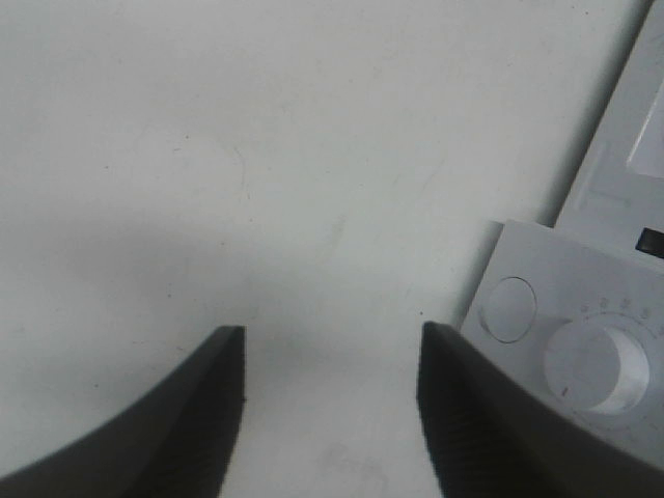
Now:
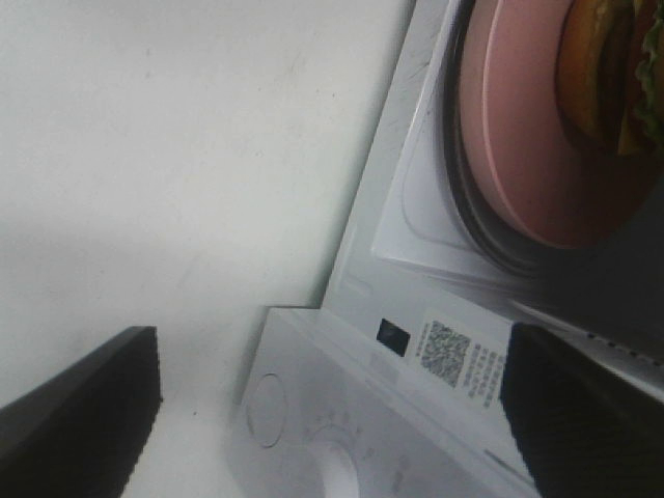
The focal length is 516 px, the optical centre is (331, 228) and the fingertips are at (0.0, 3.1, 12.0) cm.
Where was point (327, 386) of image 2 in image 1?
[596, 278]
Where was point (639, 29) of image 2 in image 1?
out of view
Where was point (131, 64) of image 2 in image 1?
out of view
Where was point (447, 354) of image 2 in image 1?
out of view
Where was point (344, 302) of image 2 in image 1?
[588, 216]
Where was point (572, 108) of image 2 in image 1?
out of view
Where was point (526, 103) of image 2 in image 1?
out of view
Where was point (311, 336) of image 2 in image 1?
[569, 237]
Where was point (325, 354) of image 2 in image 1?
[592, 250]
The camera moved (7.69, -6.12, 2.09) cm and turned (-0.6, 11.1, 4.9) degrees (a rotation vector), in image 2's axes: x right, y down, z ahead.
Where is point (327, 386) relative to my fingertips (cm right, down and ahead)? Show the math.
In image 1: (596, 278)
Lens distortion: small
Corrected for the turn = (596, 278) rotated by (0.6, -11.1, -4.9) degrees = (482, 252)
Shift in x = 482 - 327 = 155 px
Pixels from centre = 482 - 331 = 151 px
Depth = (focal length * move right - pixels from centre * move ahead) / shift = (516 * 7.69 - 151 * 2.09) / 155 = (3968.04 - 315.59) / 155 = 3652.45 / 155 = 23.6 cm
Right of the camera = (x - centre x) * depth / focal length = (327 - 331) * 23.6 / 516 = -0.2 cm
Down from the camera = (y - centre y) * depth / focal length = (386 - 228) * 23.6 / 516 = 7.2 cm
Offset = (right, down, depth) - fingertips = (-0.2, 7.2, 23.6) - (0.0, 3.1, 12.0) = (-0.2, 4.1, 11.6) cm
Between the fingers? no
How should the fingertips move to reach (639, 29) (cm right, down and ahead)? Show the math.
In image 1: out of view, so can't triangulate
Estimated depth ~ 27.2 cm
Right of the camera ~ 16.0 cm
Down from the camera ~ -10.4 cm
Offset = (right, down, depth) - fingertips = (16.0, -10.4, 27.2) - (0.0, 3.1, 12.0) = (16.0, -13.5, 15.2) cm
Between the fingers? no
